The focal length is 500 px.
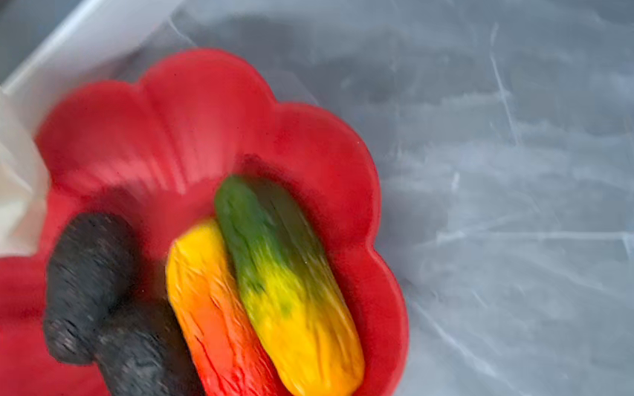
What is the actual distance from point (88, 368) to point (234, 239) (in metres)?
0.137

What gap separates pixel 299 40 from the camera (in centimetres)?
32.6

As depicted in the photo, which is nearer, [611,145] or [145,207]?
[611,145]

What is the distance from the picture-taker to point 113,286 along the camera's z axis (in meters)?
0.275

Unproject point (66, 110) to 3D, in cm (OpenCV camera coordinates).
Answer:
(-15.3, -4.9, 28.7)

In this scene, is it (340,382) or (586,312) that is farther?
(586,312)

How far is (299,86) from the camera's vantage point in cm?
32.1

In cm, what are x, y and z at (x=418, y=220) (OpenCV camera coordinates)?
(5.6, 1.3, 30.0)

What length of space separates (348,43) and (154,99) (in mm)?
125

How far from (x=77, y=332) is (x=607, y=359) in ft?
0.930

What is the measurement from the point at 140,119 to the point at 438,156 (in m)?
0.179

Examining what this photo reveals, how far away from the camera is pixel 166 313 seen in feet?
0.901

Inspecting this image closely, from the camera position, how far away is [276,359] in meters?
0.248

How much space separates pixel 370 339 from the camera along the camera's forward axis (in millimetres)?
261

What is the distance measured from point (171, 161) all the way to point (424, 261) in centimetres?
16.5

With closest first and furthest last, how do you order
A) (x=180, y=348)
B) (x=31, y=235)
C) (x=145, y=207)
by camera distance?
1. (x=31, y=235)
2. (x=180, y=348)
3. (x=145, y=207)

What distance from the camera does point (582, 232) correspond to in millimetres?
287

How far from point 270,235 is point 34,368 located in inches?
6.84

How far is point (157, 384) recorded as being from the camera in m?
0.255

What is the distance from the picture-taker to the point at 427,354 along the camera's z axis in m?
0.289

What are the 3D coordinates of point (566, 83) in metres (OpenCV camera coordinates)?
(0.134, -0.058, 0.300)

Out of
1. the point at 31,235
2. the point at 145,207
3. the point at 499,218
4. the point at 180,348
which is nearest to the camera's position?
the point at 31,235
